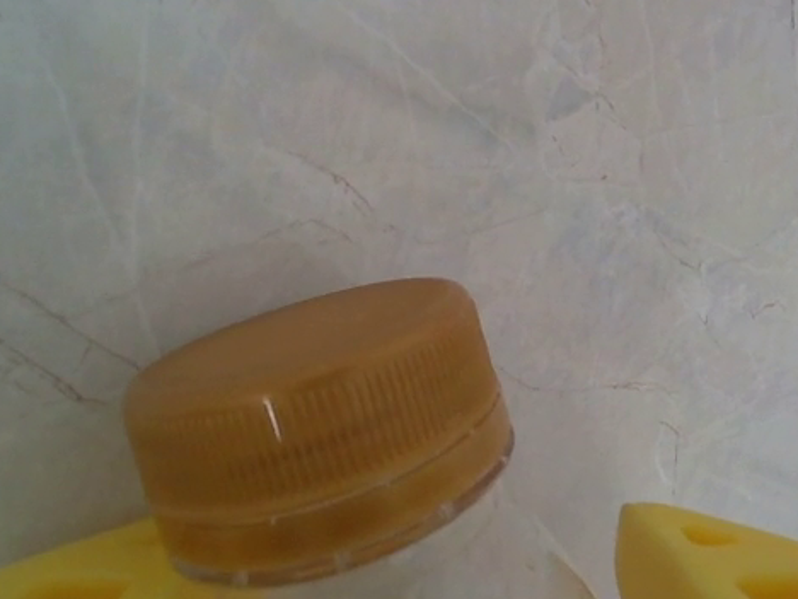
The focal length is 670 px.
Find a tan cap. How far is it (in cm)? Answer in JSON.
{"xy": [323, 430], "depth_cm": 6.2}
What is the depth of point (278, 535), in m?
0.062
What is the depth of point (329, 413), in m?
0.063
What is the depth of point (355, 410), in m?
0.063
